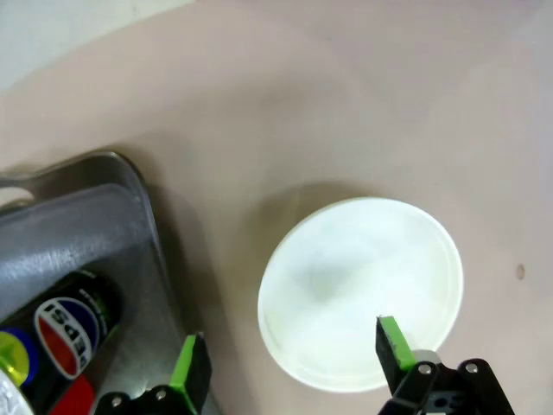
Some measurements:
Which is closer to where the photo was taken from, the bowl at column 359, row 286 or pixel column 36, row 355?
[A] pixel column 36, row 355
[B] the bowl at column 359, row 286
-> [A] pixel column 36, row 355
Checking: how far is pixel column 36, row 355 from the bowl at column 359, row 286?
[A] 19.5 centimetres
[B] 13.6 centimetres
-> [A] 19.5 centimetres
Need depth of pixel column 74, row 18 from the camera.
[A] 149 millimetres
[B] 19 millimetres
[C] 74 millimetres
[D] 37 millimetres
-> [A] 149 millimetres
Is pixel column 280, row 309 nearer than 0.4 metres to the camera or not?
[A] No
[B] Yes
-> [B] Yes
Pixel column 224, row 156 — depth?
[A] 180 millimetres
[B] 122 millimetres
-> [A] 180 millimetres
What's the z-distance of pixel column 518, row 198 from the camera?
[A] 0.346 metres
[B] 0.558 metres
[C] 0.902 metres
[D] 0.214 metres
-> [D] 0.214 metres
